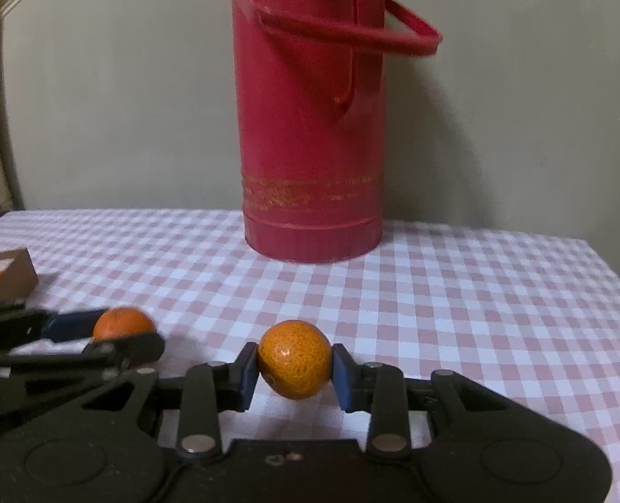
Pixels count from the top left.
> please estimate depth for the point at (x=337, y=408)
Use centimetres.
Around 16.6 cm.
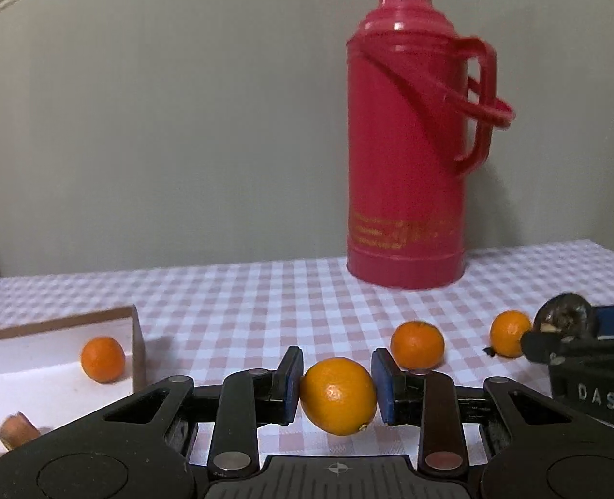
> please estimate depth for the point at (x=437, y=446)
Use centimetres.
Around 6.3 cm.
